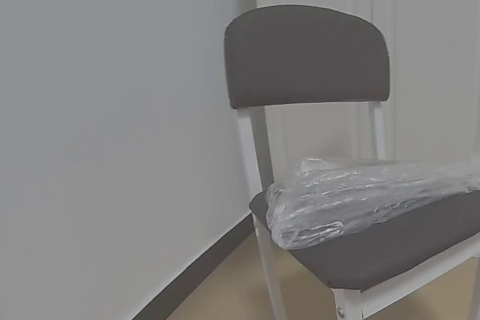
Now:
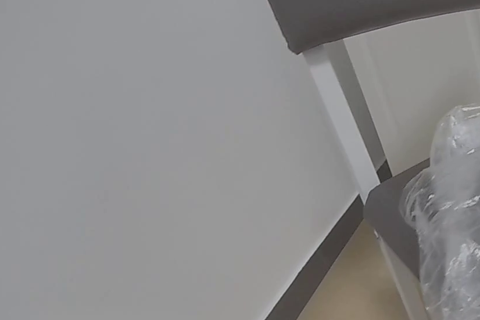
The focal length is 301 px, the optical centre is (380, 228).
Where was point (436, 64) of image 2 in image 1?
[324, 126]
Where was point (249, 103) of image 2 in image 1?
[181, 120]
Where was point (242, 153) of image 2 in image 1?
[166, 158]
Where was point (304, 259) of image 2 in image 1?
[194, 256]
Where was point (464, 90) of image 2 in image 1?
[340, 148]
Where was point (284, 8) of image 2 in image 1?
[234, 84]
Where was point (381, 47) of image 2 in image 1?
[289, 104]
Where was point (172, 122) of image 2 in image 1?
[124, 119]
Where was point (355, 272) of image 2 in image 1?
[235, 274]
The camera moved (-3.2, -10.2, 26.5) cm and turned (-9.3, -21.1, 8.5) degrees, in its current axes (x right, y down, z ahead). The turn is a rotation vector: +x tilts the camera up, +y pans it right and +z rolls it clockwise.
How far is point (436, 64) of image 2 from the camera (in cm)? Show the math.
In image 1: (324, 126)
Lens distortion: too large to triangulate
Depth ~ 67.1 cm
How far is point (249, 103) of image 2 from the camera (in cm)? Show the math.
In image 1: (181, 120)
Lens distortion: too large to triangulate
Depth ~ 72.8 cm
